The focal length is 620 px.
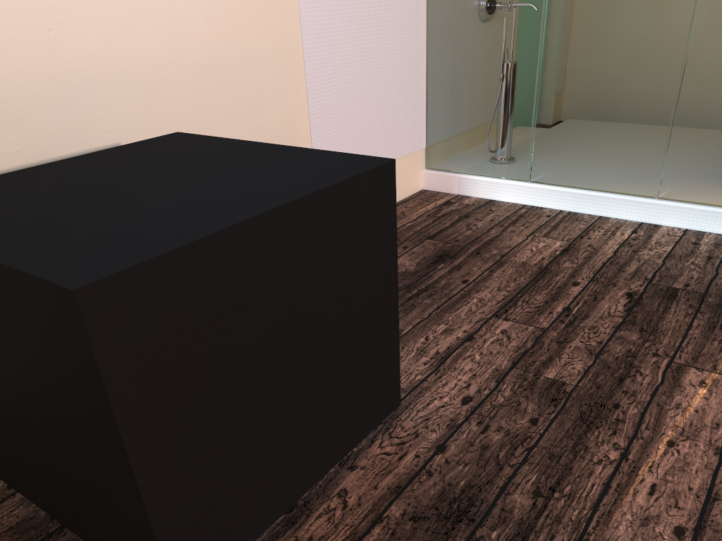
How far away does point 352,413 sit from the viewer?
5.55 feet

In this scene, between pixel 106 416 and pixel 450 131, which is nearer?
pixel 106 416

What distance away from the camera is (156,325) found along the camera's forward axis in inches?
41.3

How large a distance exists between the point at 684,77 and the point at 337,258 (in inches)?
91.8

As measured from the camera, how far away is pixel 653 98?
9.87ft

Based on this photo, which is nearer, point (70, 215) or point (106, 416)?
point (106, 416)

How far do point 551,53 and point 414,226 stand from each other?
3.67 feet

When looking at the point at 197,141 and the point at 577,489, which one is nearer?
the point at 577,489

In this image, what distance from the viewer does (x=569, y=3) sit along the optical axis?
10.0ft

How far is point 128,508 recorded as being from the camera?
1216 millimetres

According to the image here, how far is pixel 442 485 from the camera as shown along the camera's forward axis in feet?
5.32

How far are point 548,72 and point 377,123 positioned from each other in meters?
0.92

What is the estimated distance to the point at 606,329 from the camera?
7.49 feet

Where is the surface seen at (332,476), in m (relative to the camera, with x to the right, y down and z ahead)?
(-0.08, 0.48, 1.67)

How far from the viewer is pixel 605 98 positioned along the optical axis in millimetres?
3135

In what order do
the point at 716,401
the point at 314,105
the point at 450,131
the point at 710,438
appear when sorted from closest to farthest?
the point at 710,438
the point at 716,401
the point at 314,105
the point at 450,131

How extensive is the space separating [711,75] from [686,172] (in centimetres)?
46

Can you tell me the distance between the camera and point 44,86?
74.6 inches

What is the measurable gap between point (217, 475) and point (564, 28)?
2.82 metres

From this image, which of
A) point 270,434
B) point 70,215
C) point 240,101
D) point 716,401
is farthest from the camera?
point 240,101

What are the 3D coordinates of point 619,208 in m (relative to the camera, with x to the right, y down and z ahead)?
(1.36, -0.46, 3.29)

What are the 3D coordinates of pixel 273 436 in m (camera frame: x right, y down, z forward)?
(-0.20, 0.32, 1.42)

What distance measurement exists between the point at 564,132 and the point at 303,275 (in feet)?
8.07
